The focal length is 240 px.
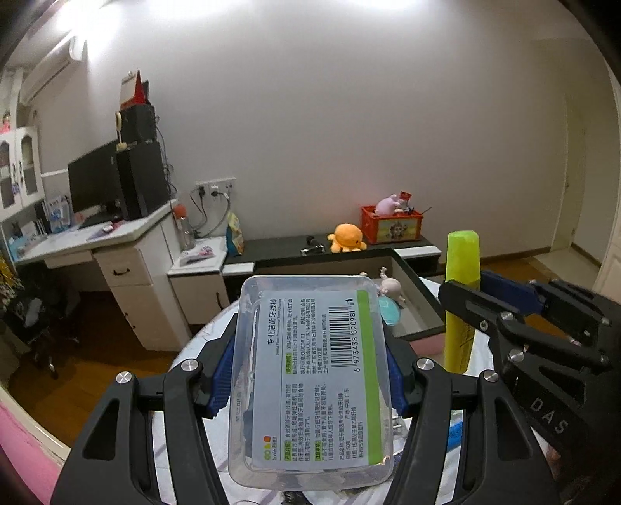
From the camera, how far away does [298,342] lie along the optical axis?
0.281 feet

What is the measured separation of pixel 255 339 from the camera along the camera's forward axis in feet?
0.284

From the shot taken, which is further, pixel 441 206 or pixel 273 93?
pixel 441 206

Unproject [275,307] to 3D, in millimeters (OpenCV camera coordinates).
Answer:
(-12, 21, 94)

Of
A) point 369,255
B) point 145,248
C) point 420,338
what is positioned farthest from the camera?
point 145,248

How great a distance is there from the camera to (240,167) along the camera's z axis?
1235 millimetres

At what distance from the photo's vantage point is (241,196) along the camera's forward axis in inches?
51.64

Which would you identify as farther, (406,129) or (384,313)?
(406,129)

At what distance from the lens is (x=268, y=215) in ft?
4.522

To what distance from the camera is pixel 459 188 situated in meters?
1.409

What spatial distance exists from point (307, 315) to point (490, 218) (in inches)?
84.74

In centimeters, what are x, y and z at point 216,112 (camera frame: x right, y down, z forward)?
(-48.1, -78.1, 107.2)

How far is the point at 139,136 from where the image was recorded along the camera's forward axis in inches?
33.34

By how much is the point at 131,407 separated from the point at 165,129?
4.858 ft

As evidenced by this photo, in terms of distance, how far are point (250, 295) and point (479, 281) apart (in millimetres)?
130

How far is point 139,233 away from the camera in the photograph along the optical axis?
0.846 m

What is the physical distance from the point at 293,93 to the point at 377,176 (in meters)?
0.683

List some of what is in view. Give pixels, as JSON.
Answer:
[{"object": "clear plastic box", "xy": [311, 381]}]
